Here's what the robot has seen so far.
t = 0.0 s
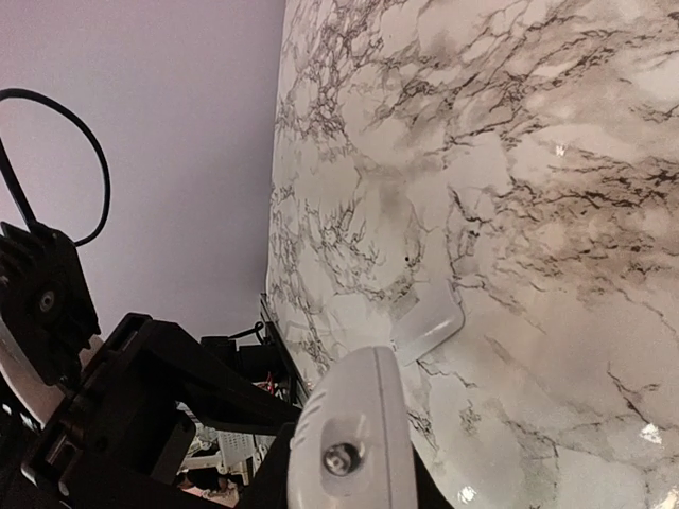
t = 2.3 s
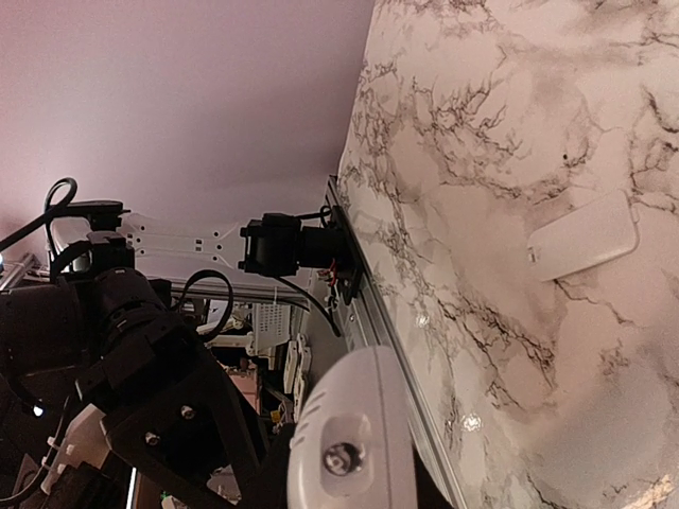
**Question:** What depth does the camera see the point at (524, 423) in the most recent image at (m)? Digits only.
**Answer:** 0.161

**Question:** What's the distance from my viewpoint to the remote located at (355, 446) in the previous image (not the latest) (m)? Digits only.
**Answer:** 0.064

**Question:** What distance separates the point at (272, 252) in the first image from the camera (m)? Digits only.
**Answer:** 0.647

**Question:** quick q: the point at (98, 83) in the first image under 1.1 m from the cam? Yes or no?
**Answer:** yes

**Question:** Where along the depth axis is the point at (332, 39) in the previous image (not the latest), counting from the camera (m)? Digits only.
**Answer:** 0.339

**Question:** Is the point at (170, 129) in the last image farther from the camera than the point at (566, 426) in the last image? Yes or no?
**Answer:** yes

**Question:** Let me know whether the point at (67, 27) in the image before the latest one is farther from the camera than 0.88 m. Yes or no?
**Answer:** no

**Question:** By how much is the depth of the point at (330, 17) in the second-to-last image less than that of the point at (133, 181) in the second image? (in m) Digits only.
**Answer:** 0.321

